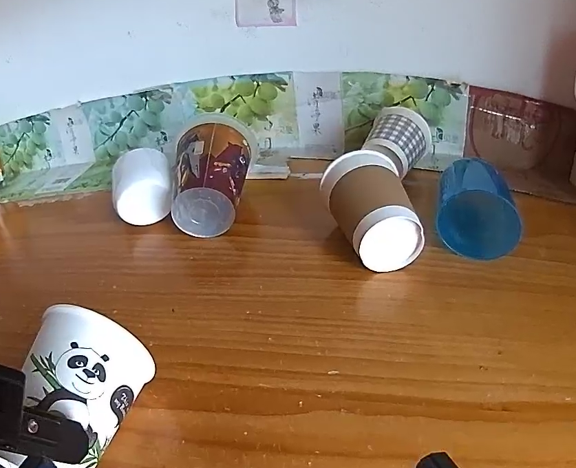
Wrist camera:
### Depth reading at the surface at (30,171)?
approx. 63.2 centimetres

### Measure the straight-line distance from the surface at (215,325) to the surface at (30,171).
approx. 55.1 centimetres

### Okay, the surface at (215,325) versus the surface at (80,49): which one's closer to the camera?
the surface at (215,325)

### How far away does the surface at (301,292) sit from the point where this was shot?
approx. 30.7 centimetres

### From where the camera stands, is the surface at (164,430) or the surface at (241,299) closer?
the surface at (164,430)

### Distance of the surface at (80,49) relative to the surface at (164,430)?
approx. 53.5 centimetres

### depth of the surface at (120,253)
approx. 37.2 centimetres

